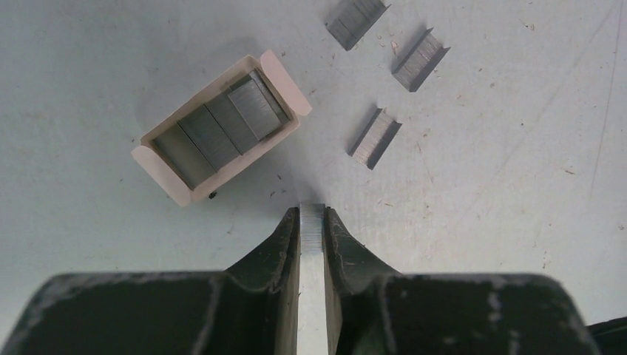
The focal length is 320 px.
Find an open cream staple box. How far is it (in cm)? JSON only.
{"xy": [292, 89], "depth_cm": 12.5}
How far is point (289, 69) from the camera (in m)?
0.14
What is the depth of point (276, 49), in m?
0.13
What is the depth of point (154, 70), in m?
0.13
